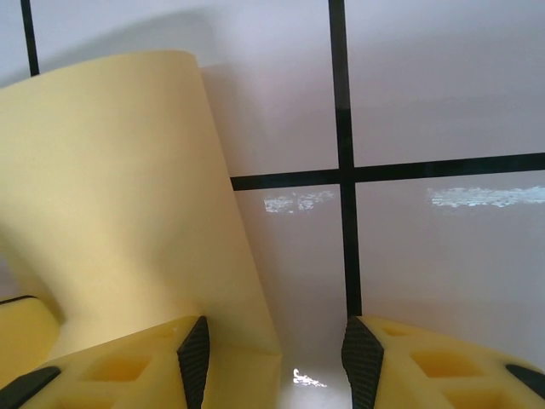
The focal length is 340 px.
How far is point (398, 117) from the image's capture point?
0.084m

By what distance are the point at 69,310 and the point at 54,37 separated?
0.092 m

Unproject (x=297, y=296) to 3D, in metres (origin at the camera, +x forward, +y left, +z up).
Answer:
(0.095, -0.007, -0.025)

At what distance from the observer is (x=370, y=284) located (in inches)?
3.52

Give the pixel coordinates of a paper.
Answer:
(111, 187)

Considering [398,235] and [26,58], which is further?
[26,58]

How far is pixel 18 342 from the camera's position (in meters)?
0.095

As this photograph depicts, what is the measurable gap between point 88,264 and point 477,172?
11.5cm

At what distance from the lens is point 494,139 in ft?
0.258

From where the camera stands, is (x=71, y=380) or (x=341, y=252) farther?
(x=341, y=252)

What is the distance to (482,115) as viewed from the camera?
0.258 feet

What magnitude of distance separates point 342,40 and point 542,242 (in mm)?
68

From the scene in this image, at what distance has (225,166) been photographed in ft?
0.306

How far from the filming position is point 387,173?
0.086 metres

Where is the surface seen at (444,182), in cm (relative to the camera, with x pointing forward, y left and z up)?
(8.2, -4.2, 0.6)

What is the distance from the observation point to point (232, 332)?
0.099m

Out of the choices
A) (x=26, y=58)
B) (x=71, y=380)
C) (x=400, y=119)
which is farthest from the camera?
(x=26, y=58)

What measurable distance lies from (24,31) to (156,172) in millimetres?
73
